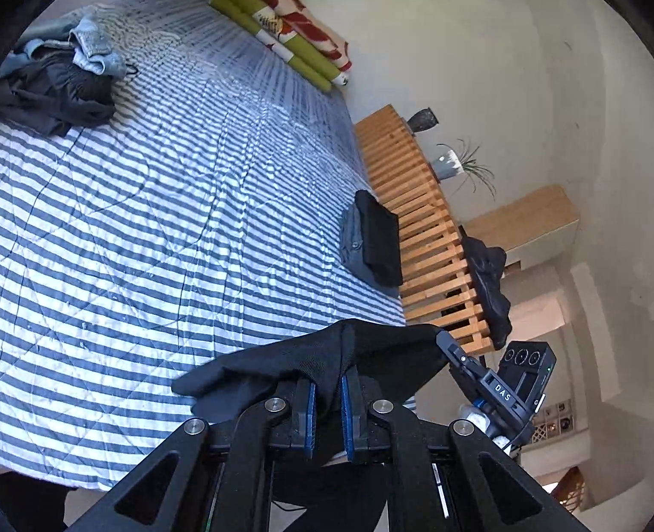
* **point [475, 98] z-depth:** 1616 millimeters
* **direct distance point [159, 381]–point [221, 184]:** 344 millimeters
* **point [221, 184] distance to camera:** 438 millimeters
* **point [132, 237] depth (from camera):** 276 millimeters
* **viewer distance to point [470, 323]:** 733 millimeters
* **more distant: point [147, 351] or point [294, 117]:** point [294, 117]
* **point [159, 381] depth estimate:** 240 millimeters
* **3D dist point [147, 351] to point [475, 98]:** 2508 millimeters
